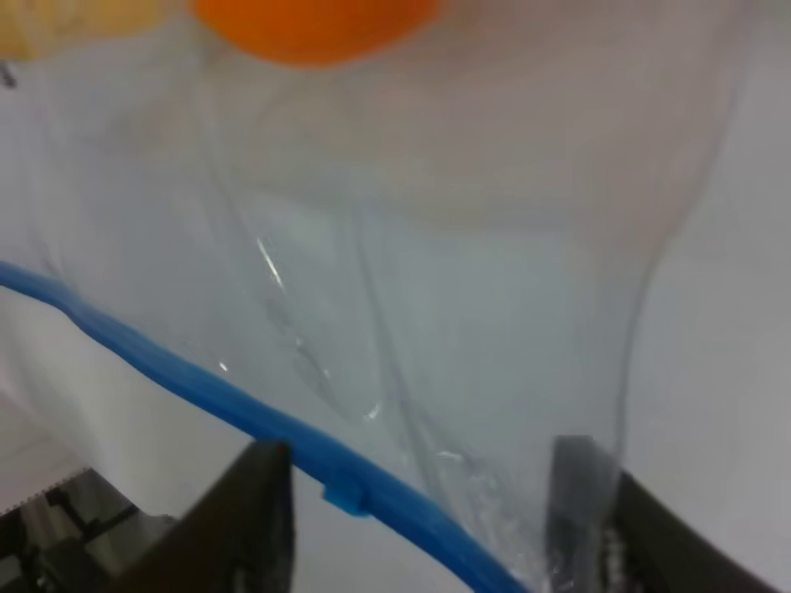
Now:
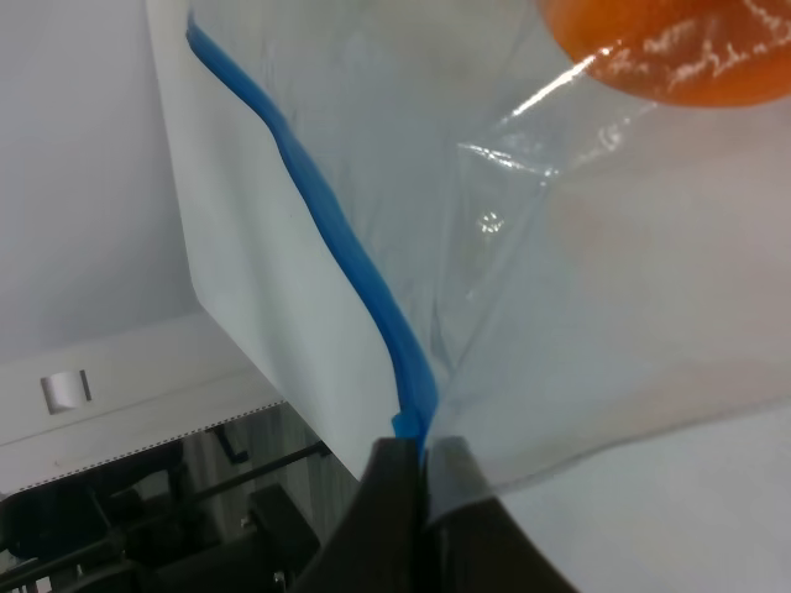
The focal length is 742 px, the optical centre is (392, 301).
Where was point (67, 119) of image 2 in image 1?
out of view
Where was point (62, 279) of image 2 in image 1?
out of view
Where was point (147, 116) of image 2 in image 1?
out of view
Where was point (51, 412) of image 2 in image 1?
out of view
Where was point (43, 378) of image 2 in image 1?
out of view
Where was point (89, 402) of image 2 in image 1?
out of view
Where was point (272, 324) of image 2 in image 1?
[36, 374]
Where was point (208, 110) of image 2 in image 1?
out of view
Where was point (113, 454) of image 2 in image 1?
out of view
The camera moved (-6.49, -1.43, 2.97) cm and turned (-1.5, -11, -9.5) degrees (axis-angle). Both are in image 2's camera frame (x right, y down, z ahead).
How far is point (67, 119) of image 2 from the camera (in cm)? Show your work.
In image 1: out of view, so can't triangulate
Depth by eye ≈ 65.4 cm
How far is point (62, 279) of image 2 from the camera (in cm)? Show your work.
In image 1: out of view, so can't triangulate
Depth by eye ≈ 80.3 cm
